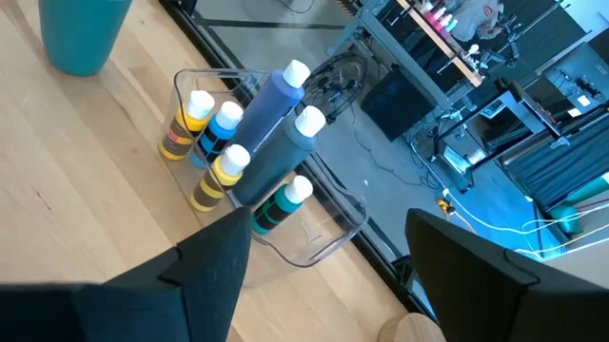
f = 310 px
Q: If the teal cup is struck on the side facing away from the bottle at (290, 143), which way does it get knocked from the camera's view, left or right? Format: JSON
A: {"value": "right"}
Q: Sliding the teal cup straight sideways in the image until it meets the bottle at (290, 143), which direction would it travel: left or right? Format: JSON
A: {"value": "right"}
